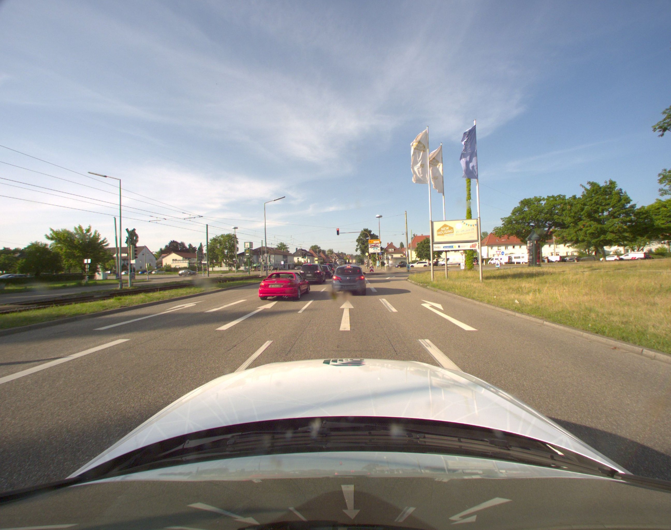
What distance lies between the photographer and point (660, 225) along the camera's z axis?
1336 inches

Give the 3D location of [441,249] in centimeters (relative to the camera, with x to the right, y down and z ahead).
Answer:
(721, -96, 1782)

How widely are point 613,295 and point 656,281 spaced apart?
6.54m

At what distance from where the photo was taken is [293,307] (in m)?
9.14

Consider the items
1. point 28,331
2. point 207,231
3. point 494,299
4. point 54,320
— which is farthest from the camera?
point 207,231

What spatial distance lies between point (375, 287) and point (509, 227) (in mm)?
47832

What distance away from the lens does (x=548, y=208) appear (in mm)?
46812

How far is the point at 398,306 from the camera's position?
29.5ft

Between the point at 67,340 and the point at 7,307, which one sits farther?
the point at 7,307

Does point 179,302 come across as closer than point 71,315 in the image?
No

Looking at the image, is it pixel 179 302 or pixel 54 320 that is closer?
pixel 54 320

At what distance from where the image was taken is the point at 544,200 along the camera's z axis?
53.2m

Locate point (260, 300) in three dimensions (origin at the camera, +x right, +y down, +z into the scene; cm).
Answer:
(-342, 158, 1080)

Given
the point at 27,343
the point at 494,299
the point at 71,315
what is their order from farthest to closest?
the point at 494,299, the point at 71,315, the point at 27,343

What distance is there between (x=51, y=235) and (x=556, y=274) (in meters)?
72.5

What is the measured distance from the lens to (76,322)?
701 centimetres

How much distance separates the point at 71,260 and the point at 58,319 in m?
57.6

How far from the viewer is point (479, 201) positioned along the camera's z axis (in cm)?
1738

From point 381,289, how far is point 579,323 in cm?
943

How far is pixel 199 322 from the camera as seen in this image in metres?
6.76

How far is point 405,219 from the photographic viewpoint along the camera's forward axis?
41.0m

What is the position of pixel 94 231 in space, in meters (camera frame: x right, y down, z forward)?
(-48.72, -6.33, 49.81)

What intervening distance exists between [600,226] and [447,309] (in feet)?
125
